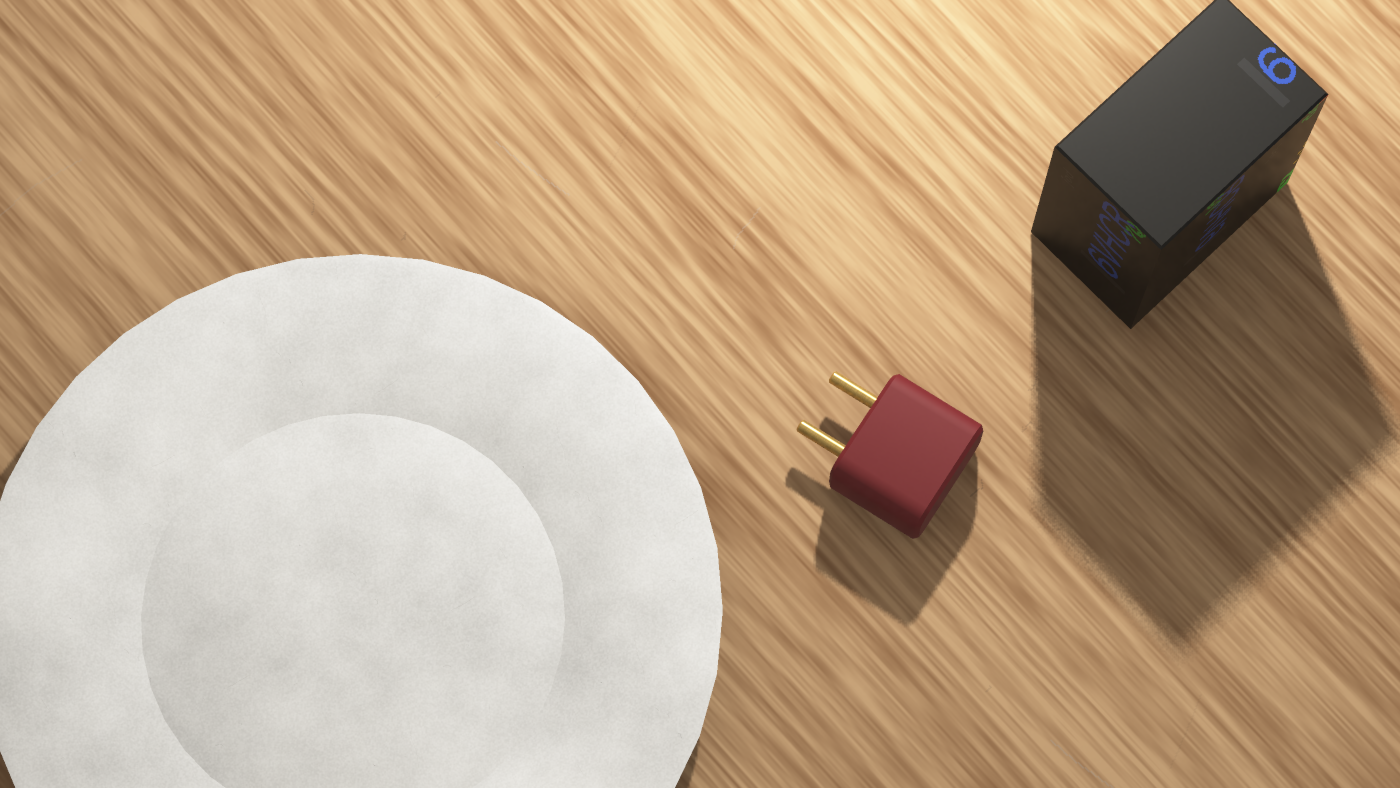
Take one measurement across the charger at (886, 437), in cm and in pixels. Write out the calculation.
Real span ≈ 4.1 cm
Edge pixels: (849, 498), (919, 386)
Span in the image = √((919 - 849)² + (498 - 386)²) = 132 px
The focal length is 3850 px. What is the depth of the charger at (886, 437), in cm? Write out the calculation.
Distance = focal length · real span / span in the image = 3850 · 4.1 / 132 = 119.6 cm
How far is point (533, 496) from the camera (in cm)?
121.3
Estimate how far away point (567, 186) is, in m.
1.247
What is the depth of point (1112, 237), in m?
1.183
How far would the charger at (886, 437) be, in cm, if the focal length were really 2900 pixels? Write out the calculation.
Distance = focal length · real span / span in the image = 2900 · 4.1 / 132 = 90.1 cm
